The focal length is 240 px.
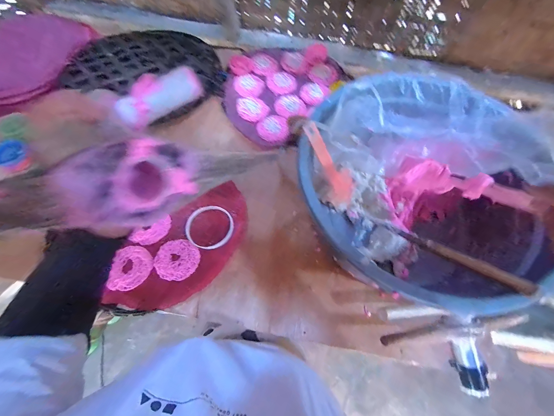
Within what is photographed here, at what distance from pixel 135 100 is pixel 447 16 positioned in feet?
2.984

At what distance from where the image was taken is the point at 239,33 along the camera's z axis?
0.844 meters

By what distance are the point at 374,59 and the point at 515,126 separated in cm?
57.9

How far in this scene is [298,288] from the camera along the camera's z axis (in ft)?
1.493

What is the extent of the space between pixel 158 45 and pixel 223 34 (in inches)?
11.84

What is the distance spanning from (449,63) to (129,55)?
1007 millimetres

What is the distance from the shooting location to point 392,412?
1.070 m

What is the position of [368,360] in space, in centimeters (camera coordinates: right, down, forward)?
(44.5, 74.8, 117.5)

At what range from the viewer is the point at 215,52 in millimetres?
666

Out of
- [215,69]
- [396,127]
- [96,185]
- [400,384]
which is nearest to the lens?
[96,185]

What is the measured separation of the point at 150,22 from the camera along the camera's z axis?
0.881 m

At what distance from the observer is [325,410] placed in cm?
24.1

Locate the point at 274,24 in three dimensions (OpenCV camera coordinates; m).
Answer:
(-0.009, -0.636, 0.833)

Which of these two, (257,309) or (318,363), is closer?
(257,309)

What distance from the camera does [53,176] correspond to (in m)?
0.149

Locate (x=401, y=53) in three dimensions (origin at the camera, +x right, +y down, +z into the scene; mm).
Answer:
(418, -519, 807)

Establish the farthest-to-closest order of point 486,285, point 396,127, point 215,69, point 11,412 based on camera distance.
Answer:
1. point 215,69
2. point 396,127
3. point 486,285
4. point 11,412

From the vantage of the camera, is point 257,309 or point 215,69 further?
point 215,69

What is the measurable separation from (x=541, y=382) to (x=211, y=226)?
1.624 m

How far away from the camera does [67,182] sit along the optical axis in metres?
0.155

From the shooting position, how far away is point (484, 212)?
464 millimetres

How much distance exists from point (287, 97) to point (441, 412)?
1483mm

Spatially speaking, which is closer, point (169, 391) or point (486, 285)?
point (169, 391)
